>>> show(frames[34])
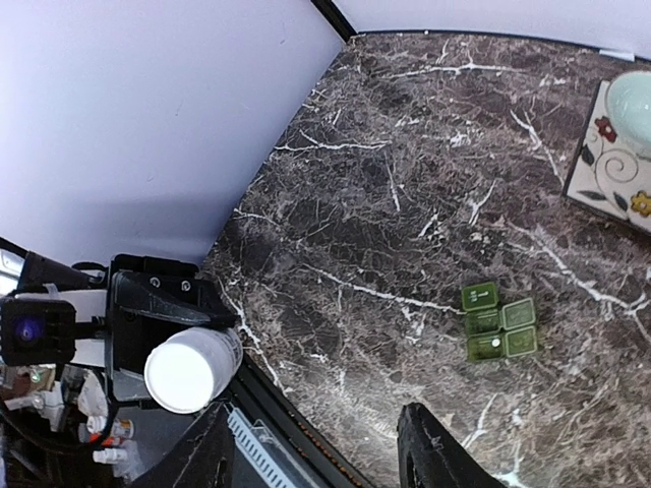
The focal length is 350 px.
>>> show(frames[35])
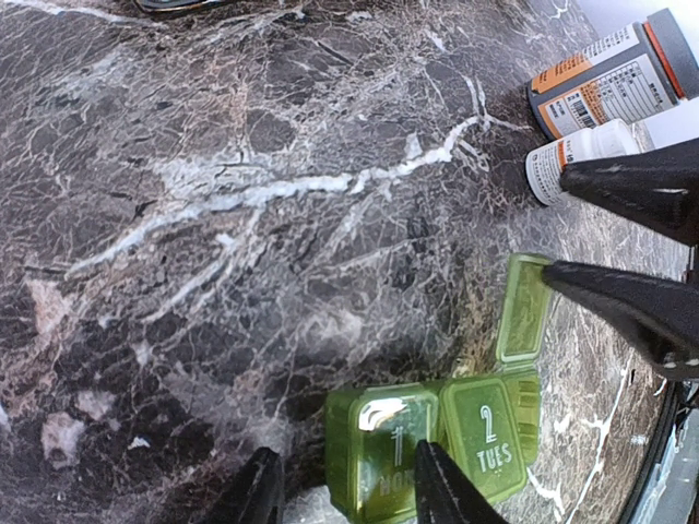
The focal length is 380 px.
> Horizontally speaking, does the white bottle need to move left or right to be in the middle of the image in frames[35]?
left
